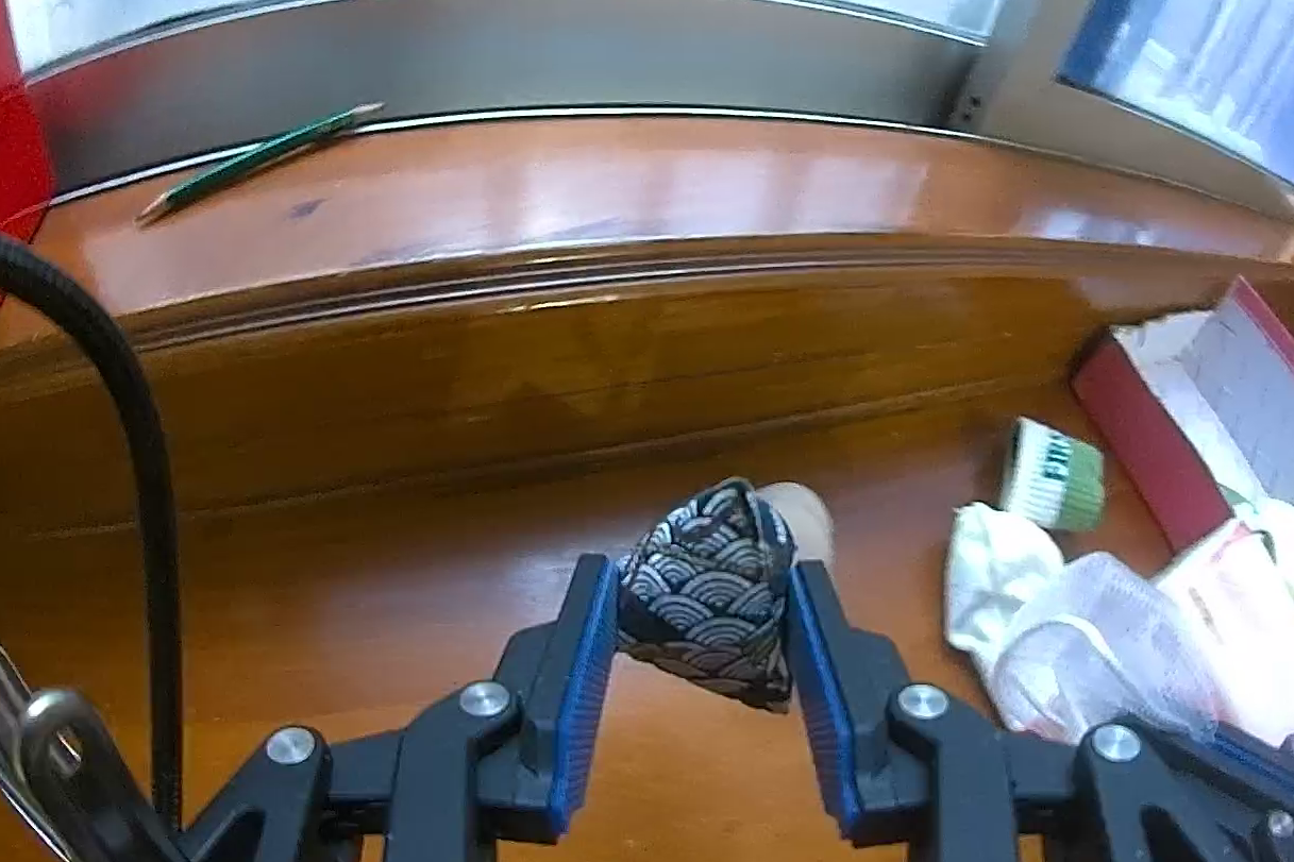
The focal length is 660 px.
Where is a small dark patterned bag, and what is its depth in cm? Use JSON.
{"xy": [707, 577], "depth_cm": 11.1}
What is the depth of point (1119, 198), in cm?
32.8
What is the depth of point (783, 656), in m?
0.11
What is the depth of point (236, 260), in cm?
17.5
